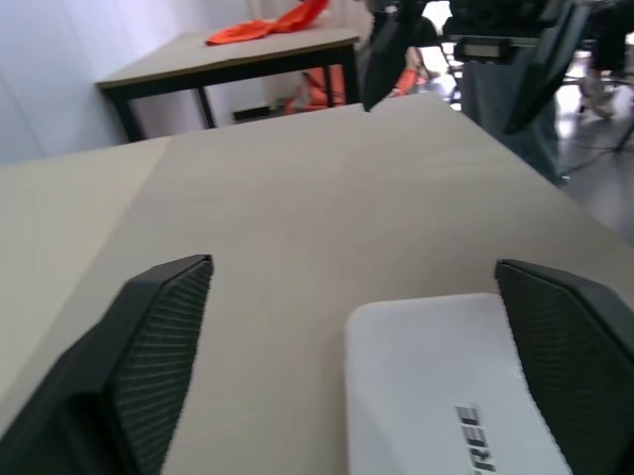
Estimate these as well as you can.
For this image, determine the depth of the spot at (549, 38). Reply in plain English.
Approximately 207mm.

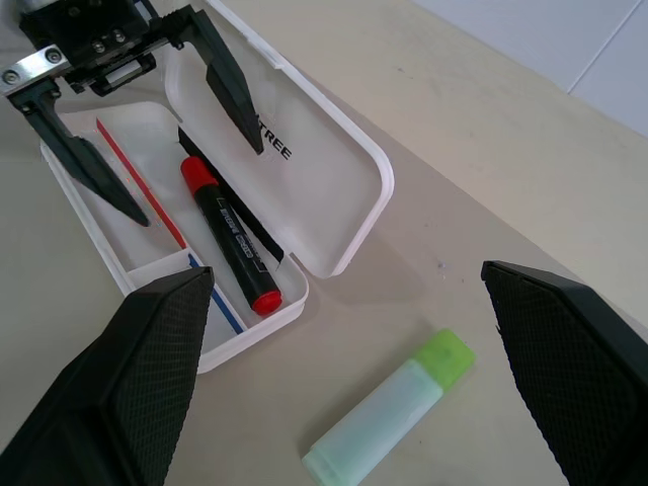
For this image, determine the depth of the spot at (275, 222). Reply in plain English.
Approximately 243mm.

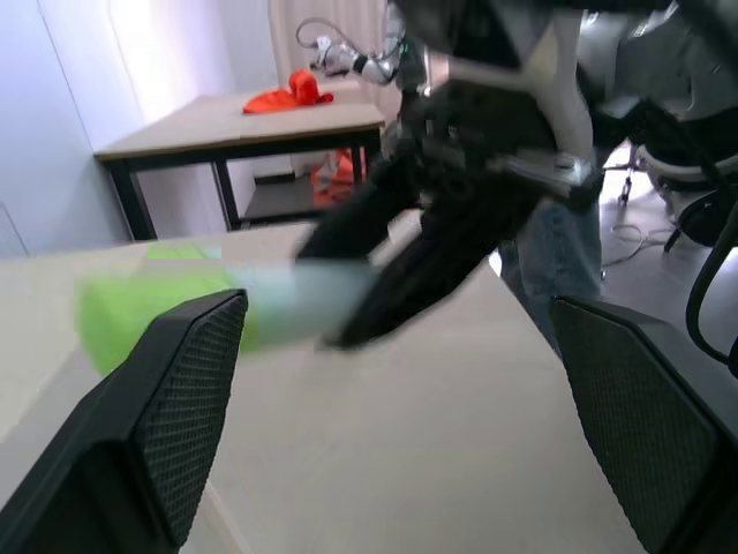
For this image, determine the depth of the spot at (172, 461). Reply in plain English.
Approximately 66mm.

